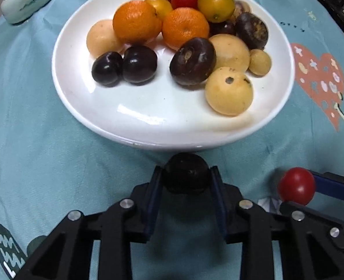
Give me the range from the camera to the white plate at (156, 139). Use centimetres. around 11.6 centimetres
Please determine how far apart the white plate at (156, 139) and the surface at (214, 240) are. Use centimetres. around 9.3 centimetres
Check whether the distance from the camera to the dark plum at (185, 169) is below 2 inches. no
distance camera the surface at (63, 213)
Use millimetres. around 122 millimetres
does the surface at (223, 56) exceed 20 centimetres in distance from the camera no
